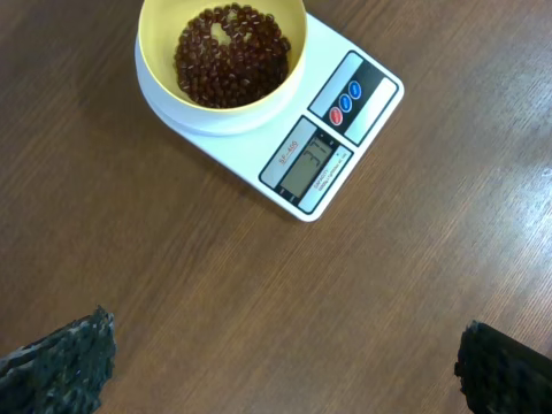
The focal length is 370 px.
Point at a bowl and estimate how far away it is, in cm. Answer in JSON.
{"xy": [166, 17], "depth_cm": 28.3}
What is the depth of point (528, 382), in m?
0.073
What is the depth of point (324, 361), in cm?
32.2
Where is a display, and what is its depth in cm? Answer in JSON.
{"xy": [313, 156], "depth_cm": 31.9}
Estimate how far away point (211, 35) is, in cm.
30.3
